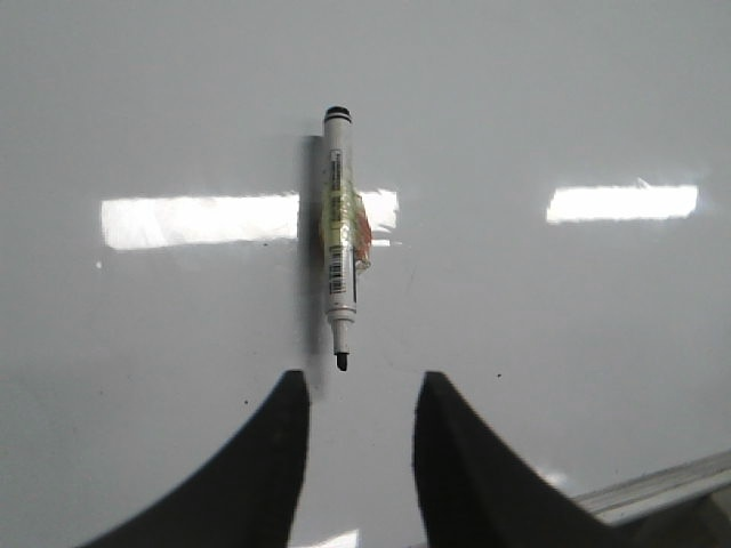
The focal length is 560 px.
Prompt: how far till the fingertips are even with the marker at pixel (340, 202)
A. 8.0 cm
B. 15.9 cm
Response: B

